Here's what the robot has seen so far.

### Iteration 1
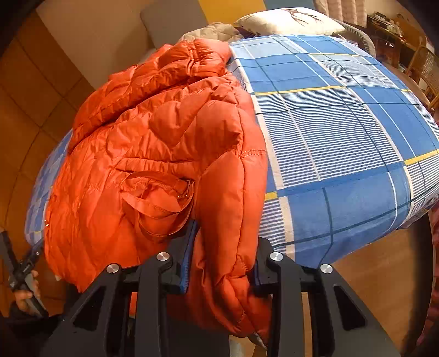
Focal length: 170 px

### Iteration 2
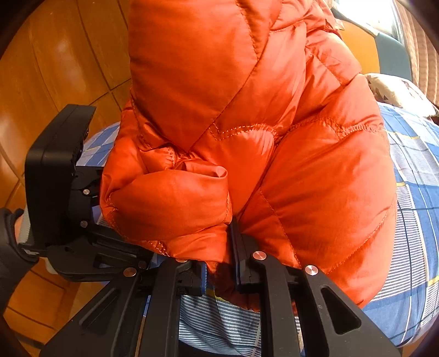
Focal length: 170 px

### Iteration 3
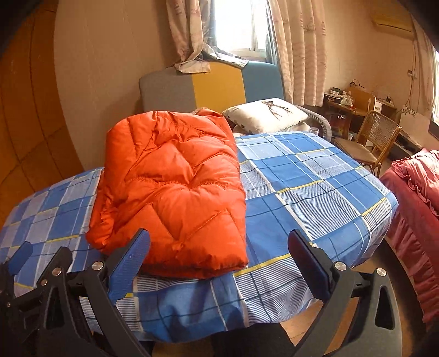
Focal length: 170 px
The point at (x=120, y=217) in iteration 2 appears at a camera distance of 8.0 centimeters.
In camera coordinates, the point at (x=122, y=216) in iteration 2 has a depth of 8.0 centimeters.
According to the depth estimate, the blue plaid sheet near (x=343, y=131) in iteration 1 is 15.7 centimeters from the camera.
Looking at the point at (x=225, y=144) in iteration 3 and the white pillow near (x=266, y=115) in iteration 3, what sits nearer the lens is the point at (x=225, y=144) in iteration 3.
